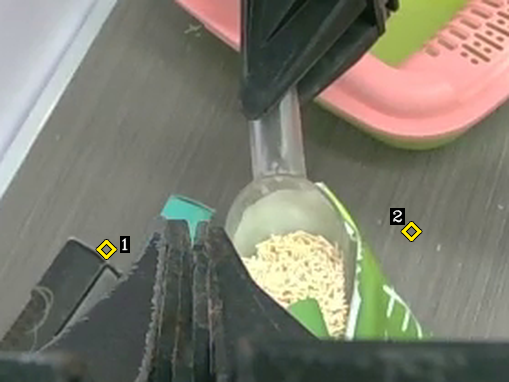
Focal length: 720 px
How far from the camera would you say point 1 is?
613 millimeters, roughly.
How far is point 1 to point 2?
About 253 millimeters apart.
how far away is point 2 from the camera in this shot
Approximately 568 millimeters.
